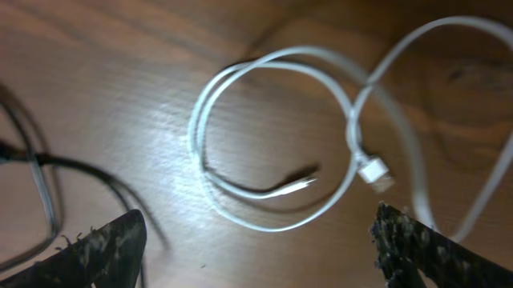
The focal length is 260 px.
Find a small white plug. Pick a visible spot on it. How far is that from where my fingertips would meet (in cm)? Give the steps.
Where the fingertips would meet: at (253, 238), depth ≈ 9.5 cm
Small white plug: at (374, 174), depth ≈ 17.5 cm
Ahead = object depth − fingertip depth = 17.5 − 9.5 = 8.0 cm
Right of the fingertips ≈ 8.2 cm
Down from the fingertips ≈ -1.3 cm
Total distance = √(ahead² + right² + down²) = √(8.0² + 8.2² + (-1.3)²) = 11.5 cm
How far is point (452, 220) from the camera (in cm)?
18.9
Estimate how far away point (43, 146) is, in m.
0.175
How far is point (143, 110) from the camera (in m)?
0.163
